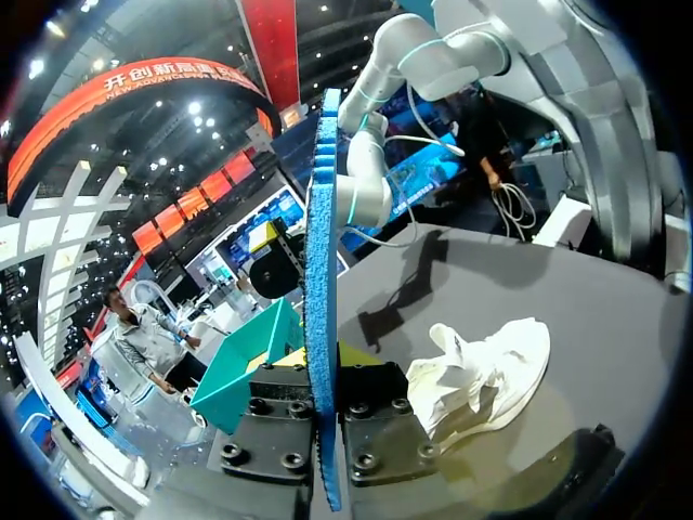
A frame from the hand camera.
Between the surface at (155, 271) and the surface at (492, 395), which is at greater depth? Answer in JSON.
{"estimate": "surface at (155, 271)"}
Does the surface at (152, 179) appear closer to the camera than the surface at (393, 88) in this picture? Answer in JSON.
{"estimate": false}
Length of the straight line joining the surface at (461, 241) and the surface at (152, 179)? In meters, please. Answer in JSON.
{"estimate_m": 6.14}
whats closer to the camera the surface at (461, 241) or the surface at (181, 118)
Answer in JSON.
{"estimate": "surface at (461, 241)"}
Calculate the distance from the surface at (393, 88) to the surface at (181, 118). In meters, please. Answer in JSON.
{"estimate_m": 4.84}
Can you measure the surface at (155, 271) to the surface at (492, 395)? In meters, please. Answer in JSON.
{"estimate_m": 7.03}
